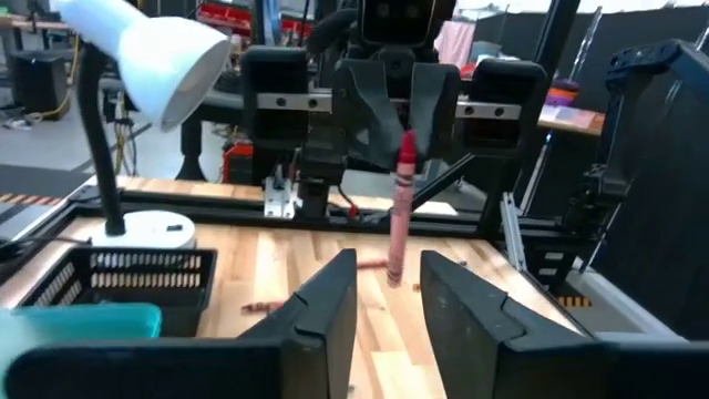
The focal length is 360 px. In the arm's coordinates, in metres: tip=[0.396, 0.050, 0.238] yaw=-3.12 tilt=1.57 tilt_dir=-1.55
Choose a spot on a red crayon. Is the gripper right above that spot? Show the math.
Red crayon: at (407, 153)
Where the gripper would land: below the picture
Error right in the picture ≈ 0.009 m
Error up in the picture ≈ 0.066 m
Picture right, in the arm's axes = (cos(yaw), sin(yaw)) = (cos(-3.12), sin(-3.12)) = (-1.000, -0.022)
Picture up, in the arm's axes = (-sin(yaw), cos(yaw)) = (0.022, -1.000)
Move = error right × picture right + error up × picture up = 0.009 × (-1.000, -0.022) + 0.066 × (0.022, -1.000) = (-0.008, -0.066) m
New position = tip + move = (0.396, 0.050) + (-0.008, -0.066) = (0.388, -0.016) m
Length of the move = √((-0.008)² + (-0.066)²) = 0.066 m
Lined up (within 0.02 m)? 0.066 ≥ 0.02, so no
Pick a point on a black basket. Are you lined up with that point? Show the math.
Black basket: at (163, 277)
Where the gripper would land: below the picture
Error right in the picture ≈ -0.216 m
Error up in the picture ≈ 0.278 m
Picture right, in the arm's axes = (cos(yaw), sin(yaw)) = (cos(-3.12), sin(-3.12)) = (-1.000, -0.022)
Picture up, in the arm's axes = (-sin(yaw), cos(yaw)) = (0.022, -1.000)
Move = error right × picture right + error up × picture up = -0.216 × (-1.000, -0.022) + 0.278 × (0.022, -1.000) = (0.222, -0.273) m
New position = tip + move = (0.396, 0.050) + (0.222, -0.273) = (0.618, -0.223) m
Length of the move = √(0.222² + (-0.273)²) = 0.352 m
Lined up (within 0.02 m)? 0.352 ≥ 0.02, so no
